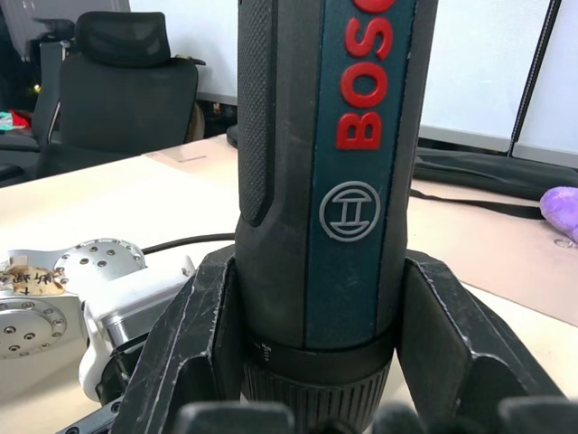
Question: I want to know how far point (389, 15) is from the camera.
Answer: 5.9 centimeters or so.

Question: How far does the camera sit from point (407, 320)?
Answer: The depth is 7.7 centimeters.

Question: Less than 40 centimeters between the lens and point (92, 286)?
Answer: Yes.

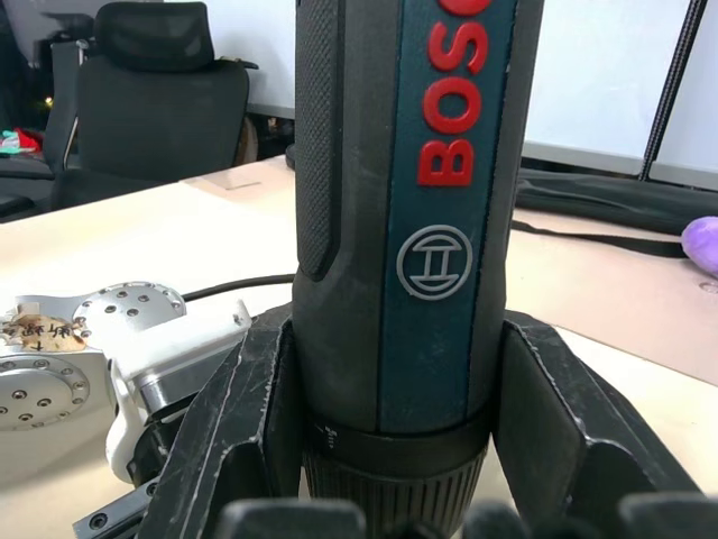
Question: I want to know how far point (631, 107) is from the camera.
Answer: 71.5 centimeters or so.

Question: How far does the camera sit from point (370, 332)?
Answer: The depth is 6.6 centimeters.

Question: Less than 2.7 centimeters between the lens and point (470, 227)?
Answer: No.

